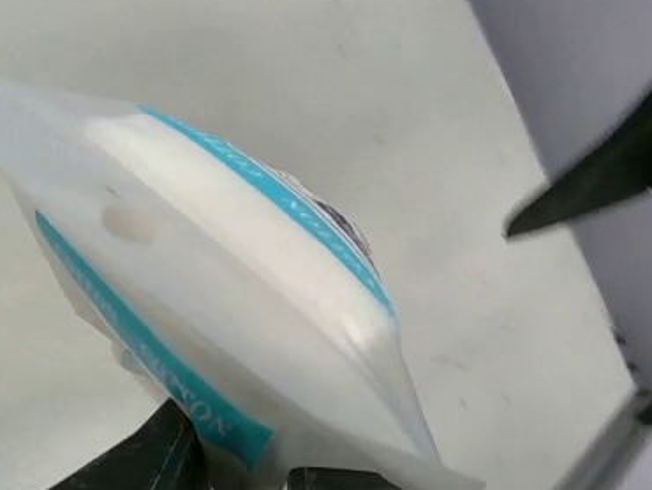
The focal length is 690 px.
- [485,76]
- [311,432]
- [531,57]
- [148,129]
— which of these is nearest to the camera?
[311,432]

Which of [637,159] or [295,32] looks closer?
[637,159]

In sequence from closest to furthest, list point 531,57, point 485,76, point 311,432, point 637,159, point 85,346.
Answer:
point 311,432 → point 637,159 → point 85,346 → point 485,76 → point 531,57

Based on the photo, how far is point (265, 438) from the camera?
0.115 meters

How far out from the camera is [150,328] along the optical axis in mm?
117

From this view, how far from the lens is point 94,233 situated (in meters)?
0.118

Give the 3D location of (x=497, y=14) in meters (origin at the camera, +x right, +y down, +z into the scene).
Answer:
(0.165, -0.221, 0.710)

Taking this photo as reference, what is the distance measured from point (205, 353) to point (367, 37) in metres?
0.474

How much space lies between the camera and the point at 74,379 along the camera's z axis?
32.7cm

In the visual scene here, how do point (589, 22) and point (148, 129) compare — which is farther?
point (589, 22)

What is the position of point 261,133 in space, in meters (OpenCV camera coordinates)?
(-0.042, -0.071, 0.454)

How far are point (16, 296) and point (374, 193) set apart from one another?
266mm

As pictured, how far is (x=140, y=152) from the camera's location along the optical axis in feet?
0.413

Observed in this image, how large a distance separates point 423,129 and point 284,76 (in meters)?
0.135

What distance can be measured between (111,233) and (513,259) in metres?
0.508

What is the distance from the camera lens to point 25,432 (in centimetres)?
30.5

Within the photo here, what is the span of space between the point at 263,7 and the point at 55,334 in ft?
0.903

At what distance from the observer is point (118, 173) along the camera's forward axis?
0.405ft

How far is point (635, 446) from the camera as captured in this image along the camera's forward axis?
0.624 meters

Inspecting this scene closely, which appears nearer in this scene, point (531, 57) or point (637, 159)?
point (637, 159)

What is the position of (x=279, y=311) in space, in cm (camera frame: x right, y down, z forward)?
(-0.8, 1.2, 12.2)

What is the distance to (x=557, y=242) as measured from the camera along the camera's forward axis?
0.640m

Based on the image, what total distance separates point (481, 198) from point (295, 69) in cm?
19.5
